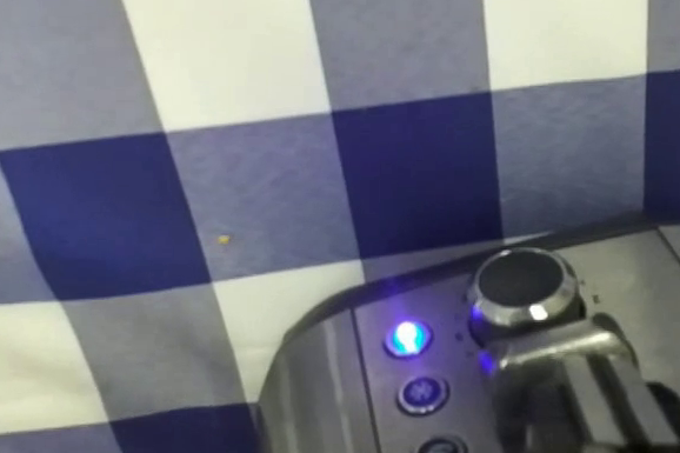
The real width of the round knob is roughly 2.4 cm.
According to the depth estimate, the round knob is 19.2 cm from the camera.
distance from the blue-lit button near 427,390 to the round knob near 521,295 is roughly 3.0 cm
